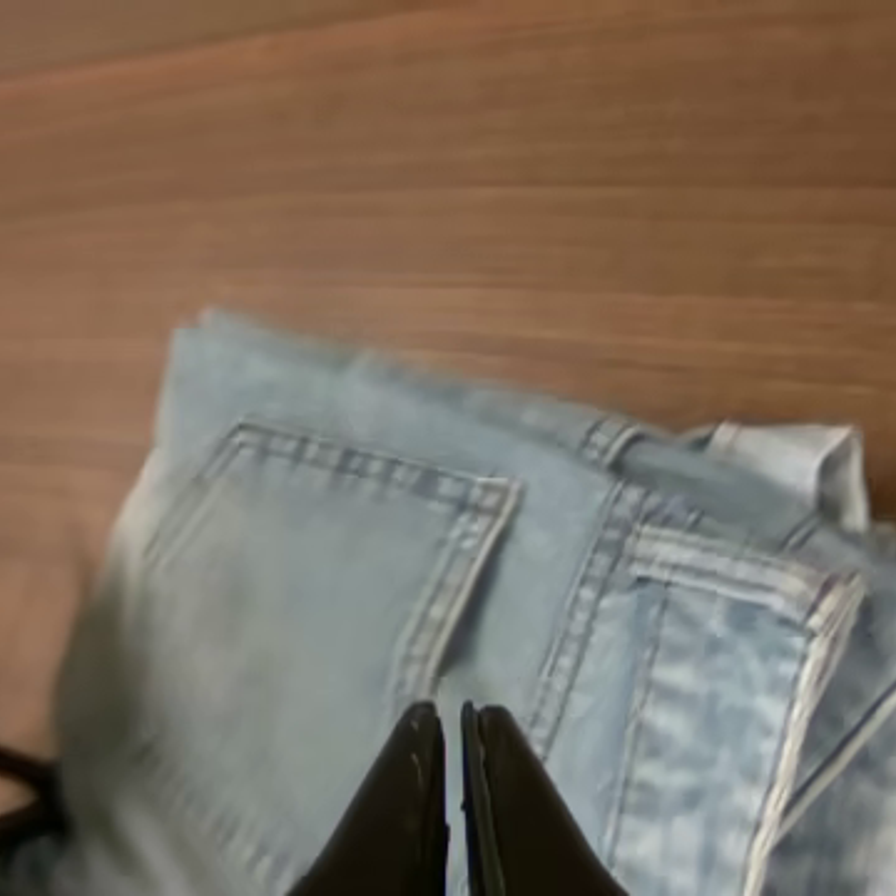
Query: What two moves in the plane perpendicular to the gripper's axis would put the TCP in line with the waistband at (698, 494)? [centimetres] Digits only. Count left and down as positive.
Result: -5.9, +2.9
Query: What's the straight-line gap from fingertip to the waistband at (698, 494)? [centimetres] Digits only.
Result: 13.5
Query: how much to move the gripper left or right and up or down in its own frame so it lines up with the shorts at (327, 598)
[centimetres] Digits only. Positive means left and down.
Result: +4.8, +8.4
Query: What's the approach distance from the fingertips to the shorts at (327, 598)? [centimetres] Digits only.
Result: 14.7
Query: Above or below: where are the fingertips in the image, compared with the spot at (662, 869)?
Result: above
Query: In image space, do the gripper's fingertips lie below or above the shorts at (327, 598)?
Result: below
